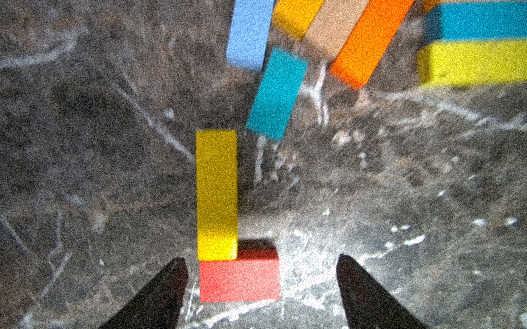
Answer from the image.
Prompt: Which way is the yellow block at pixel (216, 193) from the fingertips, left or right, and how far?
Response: Left: 31 millimeters

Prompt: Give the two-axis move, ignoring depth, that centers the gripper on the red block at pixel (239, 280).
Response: Left: 14 millimeters; down: 49 millimeters

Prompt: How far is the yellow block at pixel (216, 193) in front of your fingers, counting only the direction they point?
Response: 50 millimeters

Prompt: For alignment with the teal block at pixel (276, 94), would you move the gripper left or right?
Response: Right

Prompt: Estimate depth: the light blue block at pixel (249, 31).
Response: 139 millimeters

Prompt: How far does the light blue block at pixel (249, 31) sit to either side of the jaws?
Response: Left: 7 millimeters

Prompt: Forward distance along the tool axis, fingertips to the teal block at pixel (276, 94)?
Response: 83 millimeters

